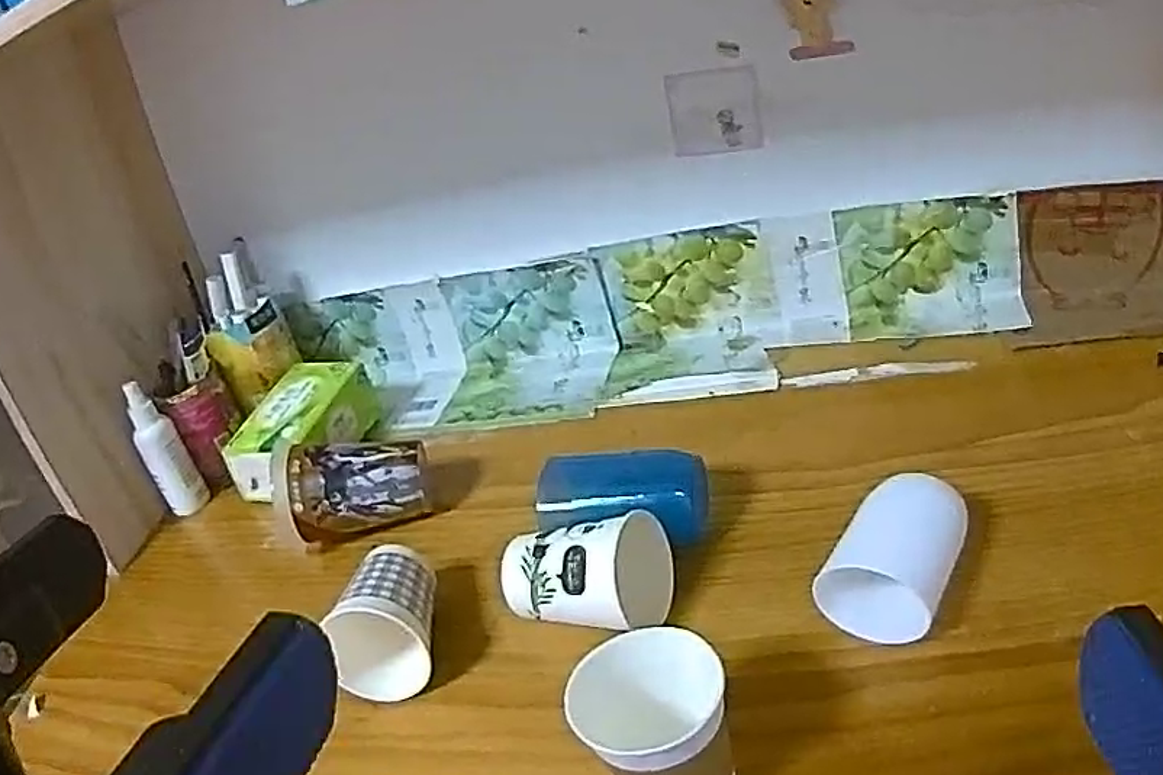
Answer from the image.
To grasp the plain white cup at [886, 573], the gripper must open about 6.2 cm.
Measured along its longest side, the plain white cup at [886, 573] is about 9.9 cm.
